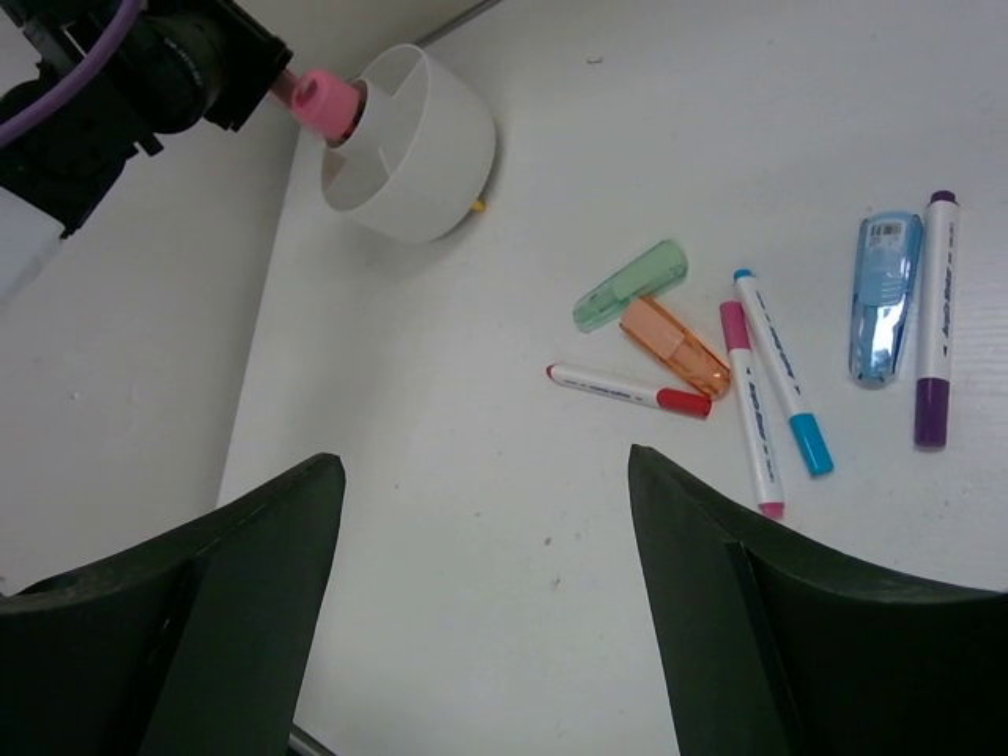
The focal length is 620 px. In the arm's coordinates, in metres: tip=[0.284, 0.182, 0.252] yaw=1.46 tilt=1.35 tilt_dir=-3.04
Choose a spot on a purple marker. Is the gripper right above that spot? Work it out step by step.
Purple marker: pixel (942, 211)
Where the gripper would land: (814, 550)
Offset right in the picture ~ 0.091 m
Offset up in the picture ~ 0.146 m
Picture right, in the arm's axes = (cos(yaw), sin(yaw)) = (cos(1.46), sin(1.46)) = (0.111, 0.994)
Picture up, in the arm's axes = (-sin(yaw), cos(yaw)) = (-0.994, 0.111)
Move = offset right * picture right + offset up * picture up = 0.091 * (0.111, 0.994) + 0.146 * (-0.994, 0.111) = (-0.135, 0.107) m
Goal = tip + move = (0.284, 0.182) + (-0.135, 0.107) = (0.149, 0.289) m
Distance to move = sqrt((-0.135)**2 + 0.107**2) = 0.172 m
Lined up (within 0.02 m)? 0.172 >= 0.02, so no
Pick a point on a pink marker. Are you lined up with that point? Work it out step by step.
Pink marker: pixel (764, 468)
Where the gripper would land: (814, 550)
Offset right in the picture ~ -0.015 m
Offset up in the picture ~ 0.043 m
Picture right, in the arm's axes = (cos(yaw), sin(yaw)) = (cos(1.46), sin(1.46)) = (0.111, 0.994)
Picture up, in the arm's axes = (-sin(yaw), cos(yaw)) = (-0.994, 0.111)
Move = offset right * picture right + offset up * picture up = -0.015 * (0.111, 0.994) + 0.043 * (-0.994, 0.111) = (-0.044, -0.010) m
Goal = tip + move = (0.284, 0.182) + (-0.044, -0.010) = (0.240, 0.172) m
Distance to move = sqrt((-0.044)**2 + (-0.010)**2) = 0.045 m
Lined up (within 0.02 m)? 0.045 >= 0.02, so no
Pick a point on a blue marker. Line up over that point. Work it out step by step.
Blue marker: pixel (778, 363)
Where the gripper would land: (814, 550)
Offset right in the picture ~ 0.003 m
Offset up in the picture ~ 0.097 m
Picture right, in the arm's axes = (cos(yaw), sin(yaw)) = (cos(1.46), sin(1.46)) = (0.111, 0.994)
Picture up, in the arm's axes = (-sin(yaw), cos(yaw)) = (-0.994, 0.111)
Move = offset right * picture right + offset up * picture up = 0.003 * (0.111, 0.994) + 0.097 * (-0.994, 0.111) = (-0.096, 0.014) m
Goal = tip + move = (0.284, 0.182) + (-0.096, 0.014) = (0.188, 0.196) m
Distance to move = sqrt((-0.096)**2 + 0.014**2) = 0.097 m
Lined up before moving (within 0.02 m)? 0.097 >= 0.02, so no
